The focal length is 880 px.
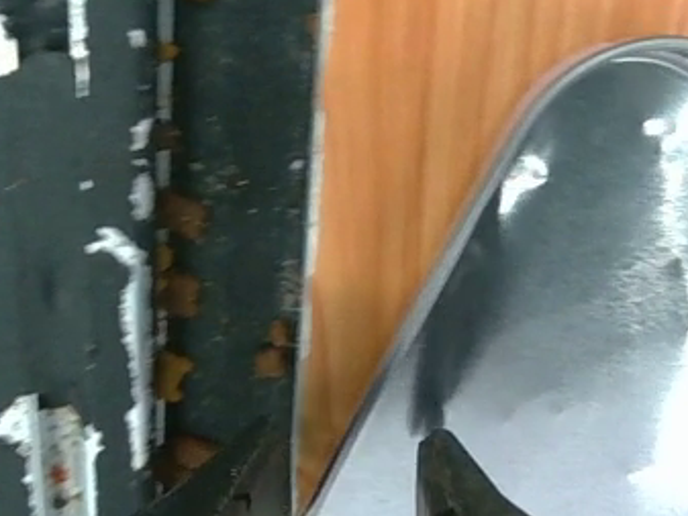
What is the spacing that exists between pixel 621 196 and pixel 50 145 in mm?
87

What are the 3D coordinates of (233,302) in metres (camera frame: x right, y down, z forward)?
(-0.020, 0.008, 0.159)

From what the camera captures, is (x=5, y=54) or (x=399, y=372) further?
(x=399, y=372)

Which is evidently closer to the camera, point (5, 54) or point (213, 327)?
point (5, 54)

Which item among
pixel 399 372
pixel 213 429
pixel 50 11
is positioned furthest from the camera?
pixel 213 429

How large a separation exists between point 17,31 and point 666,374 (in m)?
0.12

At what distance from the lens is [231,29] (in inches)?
5.56

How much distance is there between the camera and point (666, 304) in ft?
0.47

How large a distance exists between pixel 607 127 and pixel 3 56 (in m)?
0.09

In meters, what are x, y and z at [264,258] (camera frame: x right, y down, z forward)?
(-0.014, 0.000, 0.156)

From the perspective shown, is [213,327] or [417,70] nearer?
[417,70]

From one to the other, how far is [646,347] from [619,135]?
3.9 centimetres

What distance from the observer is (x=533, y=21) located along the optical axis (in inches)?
5.02

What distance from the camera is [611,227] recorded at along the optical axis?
138 millimetres

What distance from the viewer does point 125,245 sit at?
138mm

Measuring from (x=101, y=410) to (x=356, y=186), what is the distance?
0.06 m

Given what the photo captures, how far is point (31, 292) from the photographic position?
140 mm

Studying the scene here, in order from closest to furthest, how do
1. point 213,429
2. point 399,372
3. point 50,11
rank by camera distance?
point 50,11
point 399,372
point 213,429

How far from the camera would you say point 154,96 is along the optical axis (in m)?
0.13

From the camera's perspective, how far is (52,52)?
0.13 meters

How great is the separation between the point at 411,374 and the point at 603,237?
3.9 centimetres

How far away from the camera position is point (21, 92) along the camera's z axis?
0.421 ft

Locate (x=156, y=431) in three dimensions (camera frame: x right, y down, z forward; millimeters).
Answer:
(-34, 32, 161)
